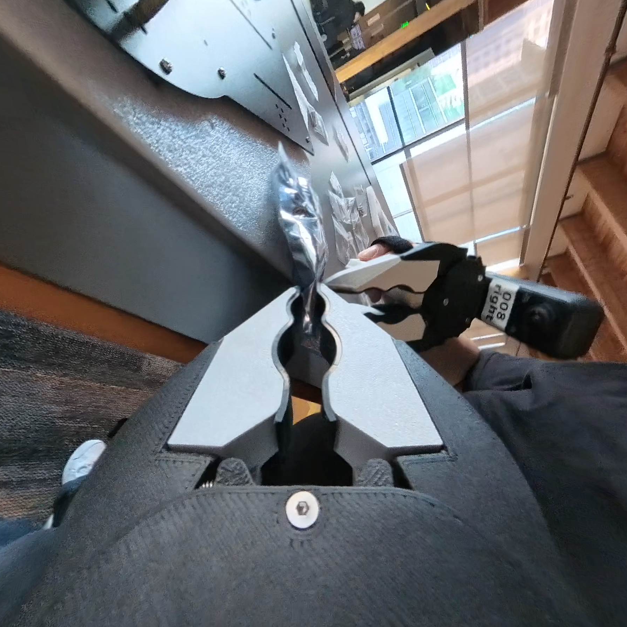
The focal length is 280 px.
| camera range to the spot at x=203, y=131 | 15 centimetres |
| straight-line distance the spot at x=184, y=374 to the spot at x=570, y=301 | 23 centimetres |
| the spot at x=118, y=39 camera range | 11 centimetres |
